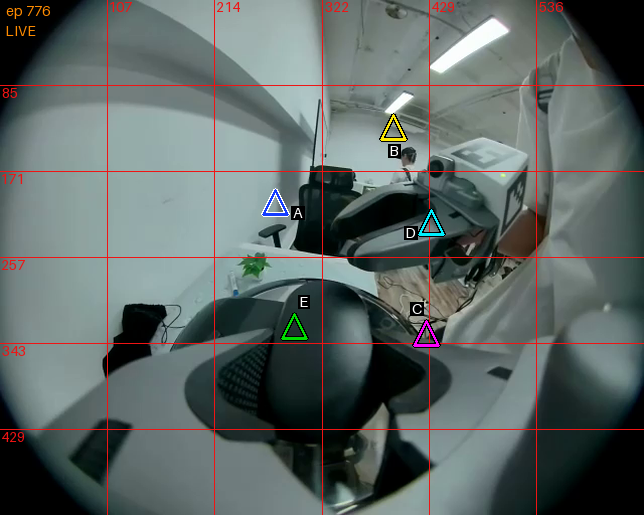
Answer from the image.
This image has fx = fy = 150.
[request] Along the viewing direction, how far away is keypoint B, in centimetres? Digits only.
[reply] 353.5
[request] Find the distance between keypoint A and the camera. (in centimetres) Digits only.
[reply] 127.7
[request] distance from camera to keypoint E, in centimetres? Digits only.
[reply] 9.8
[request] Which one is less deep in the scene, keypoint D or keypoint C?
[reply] keypoint D
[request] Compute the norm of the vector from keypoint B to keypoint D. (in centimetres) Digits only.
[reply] 561.7
